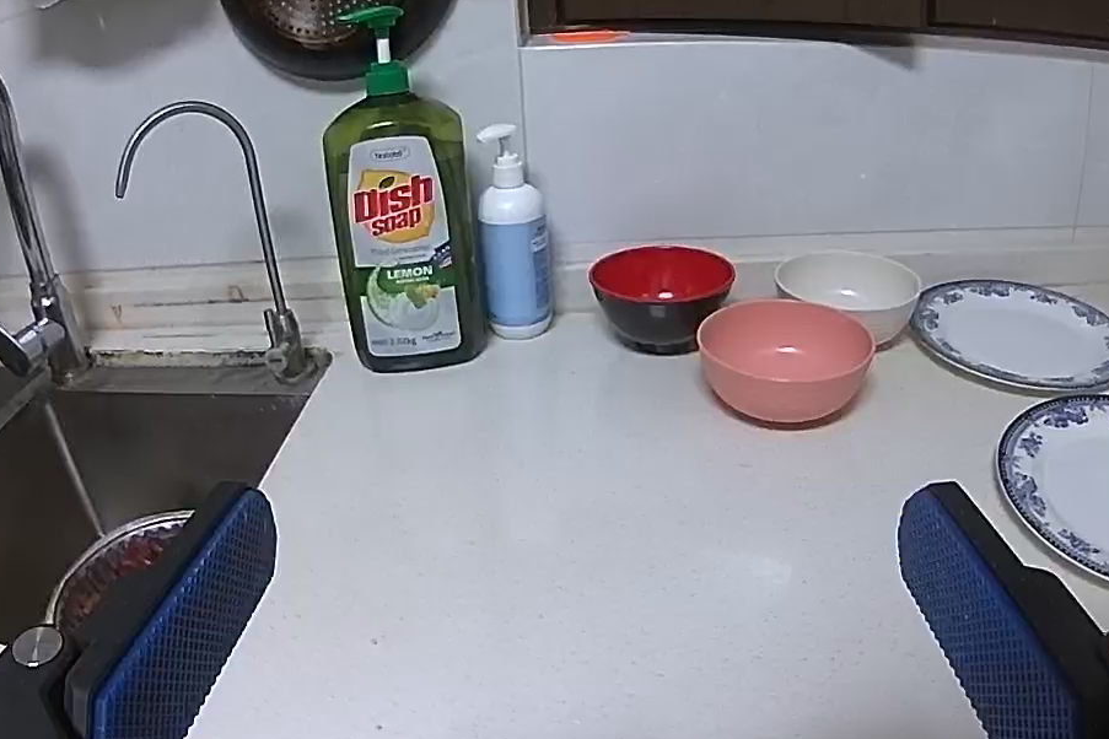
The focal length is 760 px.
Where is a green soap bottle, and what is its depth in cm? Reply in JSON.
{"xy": [394, 150], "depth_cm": 54.1}
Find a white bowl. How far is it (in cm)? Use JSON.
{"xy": [872, 287], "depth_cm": 64.9}
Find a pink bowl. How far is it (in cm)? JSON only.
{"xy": [749, 344], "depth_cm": 56.7}
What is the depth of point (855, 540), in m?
0.392
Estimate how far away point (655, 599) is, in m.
0.366
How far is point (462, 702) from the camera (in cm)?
30.5
